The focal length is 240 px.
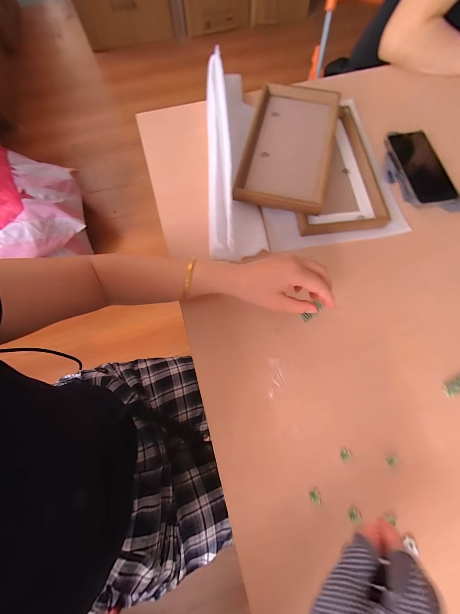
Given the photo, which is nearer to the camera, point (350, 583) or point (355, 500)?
point (350, 583)

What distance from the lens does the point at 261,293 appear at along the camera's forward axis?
0.305m

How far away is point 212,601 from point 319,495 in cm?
95.0

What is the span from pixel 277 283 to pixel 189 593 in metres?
1.190

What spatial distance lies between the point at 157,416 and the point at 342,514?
309 millimetres

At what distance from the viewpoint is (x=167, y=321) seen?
3.655ft

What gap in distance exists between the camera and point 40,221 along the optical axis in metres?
0.896

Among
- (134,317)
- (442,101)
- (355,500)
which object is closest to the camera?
(355,500)

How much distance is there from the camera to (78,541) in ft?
1.017

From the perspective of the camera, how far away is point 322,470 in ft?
1.007

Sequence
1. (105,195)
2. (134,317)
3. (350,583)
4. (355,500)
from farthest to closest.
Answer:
(105,195), (134,317), (355,500), (350,583)

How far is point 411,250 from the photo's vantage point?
394 millimetres

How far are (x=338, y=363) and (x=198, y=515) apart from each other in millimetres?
375

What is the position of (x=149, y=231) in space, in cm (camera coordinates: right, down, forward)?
(-39.7, -37.6, 119.4)

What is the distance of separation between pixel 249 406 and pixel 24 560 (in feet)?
1.039

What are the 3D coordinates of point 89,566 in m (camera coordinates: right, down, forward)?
(-0.175, 0.323, 0.301)

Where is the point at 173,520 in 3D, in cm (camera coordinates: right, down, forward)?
(-9.9, 37.7, 42.6)

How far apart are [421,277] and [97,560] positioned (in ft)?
1.990

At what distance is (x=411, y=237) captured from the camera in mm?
398

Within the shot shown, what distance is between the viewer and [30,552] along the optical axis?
0.946 feet

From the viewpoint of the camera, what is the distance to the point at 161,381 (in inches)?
19.95

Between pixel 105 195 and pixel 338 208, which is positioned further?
pixel 105 195
